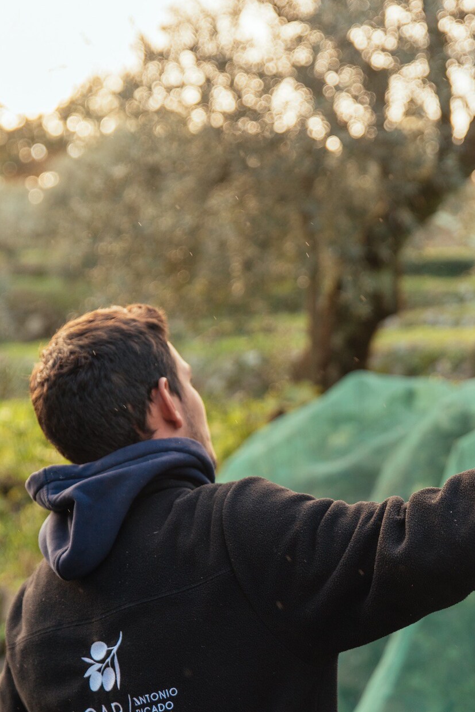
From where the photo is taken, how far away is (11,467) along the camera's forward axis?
7.45 meters

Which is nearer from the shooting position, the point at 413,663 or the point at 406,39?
the point at 413,663

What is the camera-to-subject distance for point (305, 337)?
1024 cm

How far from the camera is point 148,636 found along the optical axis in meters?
1.42

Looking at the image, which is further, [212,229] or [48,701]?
[212,229]

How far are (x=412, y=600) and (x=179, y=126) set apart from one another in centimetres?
609

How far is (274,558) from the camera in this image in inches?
51.9

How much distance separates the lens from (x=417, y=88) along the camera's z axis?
20.8 ft

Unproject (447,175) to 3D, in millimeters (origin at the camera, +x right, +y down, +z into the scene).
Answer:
(1666, -1433, 6738)

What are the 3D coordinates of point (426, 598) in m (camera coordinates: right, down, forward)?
(0.28, 0.36, 1.24)

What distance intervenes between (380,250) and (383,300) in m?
0.59

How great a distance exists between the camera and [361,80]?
20.2 ft

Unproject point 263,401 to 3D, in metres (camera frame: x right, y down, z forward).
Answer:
(0.25, 0.43, 7.96)

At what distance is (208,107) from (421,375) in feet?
17.5

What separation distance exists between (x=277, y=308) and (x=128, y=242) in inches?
96.1

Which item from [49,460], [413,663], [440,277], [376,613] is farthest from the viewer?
[440,277]

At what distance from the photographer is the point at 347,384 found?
4946mm

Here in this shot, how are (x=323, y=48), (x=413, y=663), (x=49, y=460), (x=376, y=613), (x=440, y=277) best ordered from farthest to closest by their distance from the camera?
(x=440, y=277) > (x=49, y=460) > (x=323, y=48) > (x=413, y=663) > (x=376, y=613)

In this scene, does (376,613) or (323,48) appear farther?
(323,48)

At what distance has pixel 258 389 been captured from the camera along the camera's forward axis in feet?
32.8

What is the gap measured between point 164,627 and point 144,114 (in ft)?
20.1

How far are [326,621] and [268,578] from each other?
0.37ft

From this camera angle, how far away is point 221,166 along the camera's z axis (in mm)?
6775
